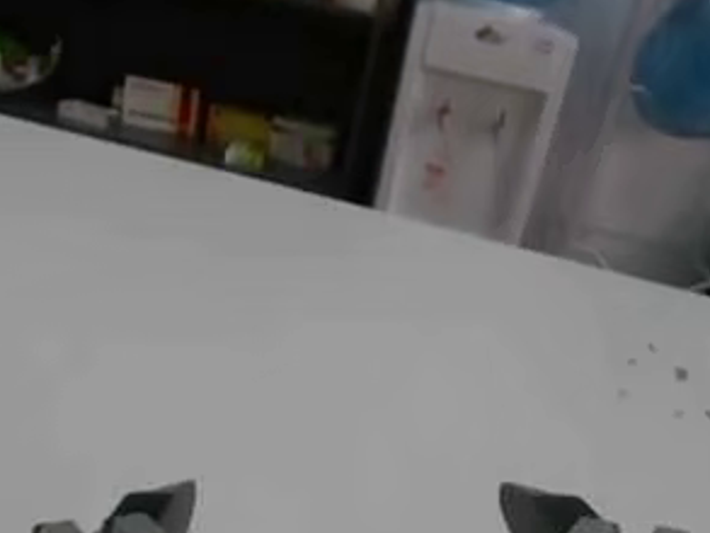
Not the pixel distance, the real one: how far is the surface at (73, 384) from the surface at (507, 66)?
Options: 2.32m | 1.26m
Answer:
1.26m
distance camera the surface at (507, 66)
Options: 1.47m | 0.77m | 0.41m
Answer:
1.47m
From the camera's point of view, is the surface at (653, 88) more than 3m away?
Options: Yes | No
Answer:
No
How far into the scene is the surface at (73, 384), counting from the camera?
Options: 0.35m | 0.71m | 1.42m | 0.18m
Answer:
0.35m
Find the distance between the surface at (699, 279) and the camera.
Options: 1.02m | 0.55m | 1.92m
Answer:
1.92m
